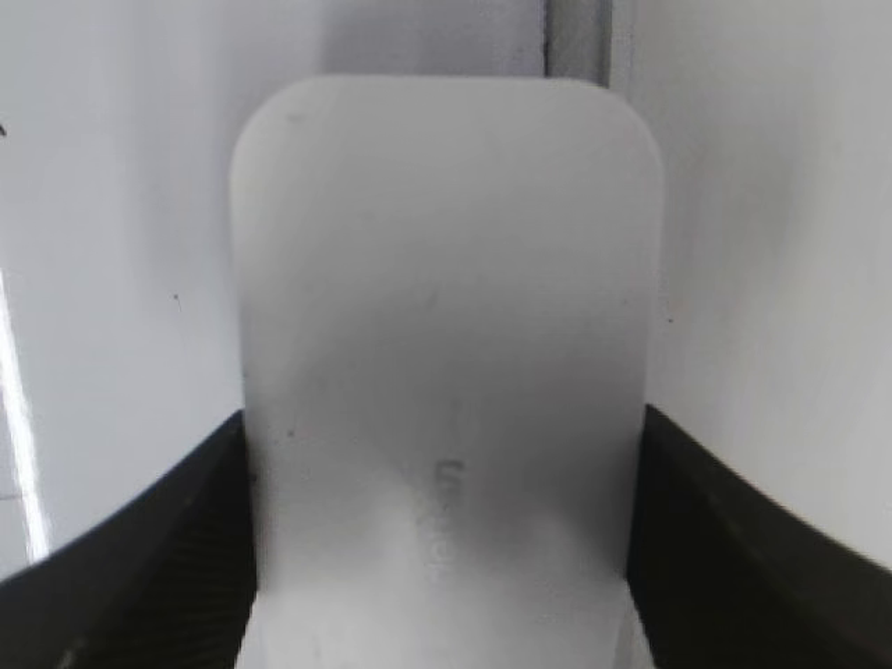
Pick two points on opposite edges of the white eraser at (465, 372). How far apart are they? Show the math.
Actual span ≈ 6.0 cm
Endpoints: (244, 372), (644, 372)
Span in the image = 644 − 244 = 400 px
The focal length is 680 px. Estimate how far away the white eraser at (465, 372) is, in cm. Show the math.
Distance from the camera = focal length × actual span / span in the image = 680 × 6.0 / 400 = 10.2 cm
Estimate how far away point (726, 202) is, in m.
0.152
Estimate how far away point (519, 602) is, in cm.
11.2
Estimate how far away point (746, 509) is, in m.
0.084
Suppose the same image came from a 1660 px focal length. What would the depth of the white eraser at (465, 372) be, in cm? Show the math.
Distance from the camera = focal length × actual span / span in the image = 1660 × 6.0 / 400 = 24.9 cm
